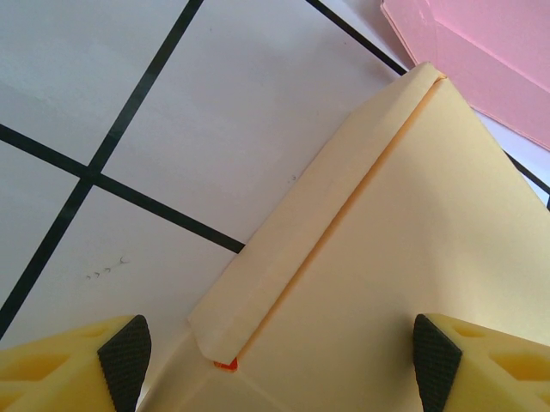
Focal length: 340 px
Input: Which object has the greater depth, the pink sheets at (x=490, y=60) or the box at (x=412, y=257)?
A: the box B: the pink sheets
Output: B
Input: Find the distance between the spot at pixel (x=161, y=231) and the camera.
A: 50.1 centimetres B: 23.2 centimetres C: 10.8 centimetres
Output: C
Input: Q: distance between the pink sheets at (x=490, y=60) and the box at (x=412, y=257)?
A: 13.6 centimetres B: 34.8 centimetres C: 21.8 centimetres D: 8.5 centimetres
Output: A
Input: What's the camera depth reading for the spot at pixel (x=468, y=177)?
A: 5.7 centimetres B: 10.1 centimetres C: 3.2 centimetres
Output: B
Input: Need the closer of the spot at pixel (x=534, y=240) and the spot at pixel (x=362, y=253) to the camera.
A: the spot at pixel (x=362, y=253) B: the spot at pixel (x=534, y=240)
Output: A
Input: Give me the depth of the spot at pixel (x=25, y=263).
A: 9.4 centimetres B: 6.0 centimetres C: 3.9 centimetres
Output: A
